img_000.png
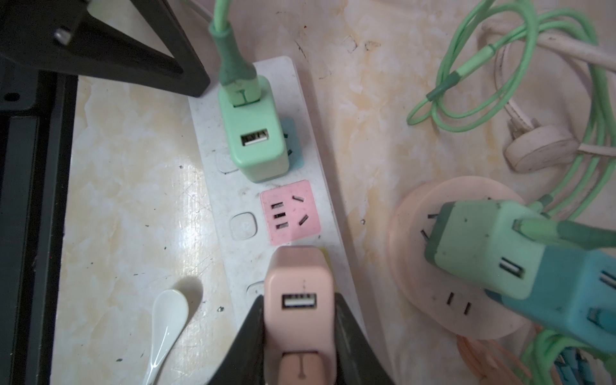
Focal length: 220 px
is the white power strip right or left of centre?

left

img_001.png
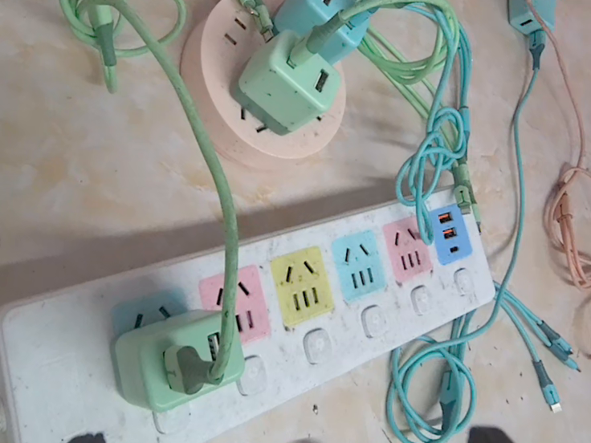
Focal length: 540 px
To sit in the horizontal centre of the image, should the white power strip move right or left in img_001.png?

left

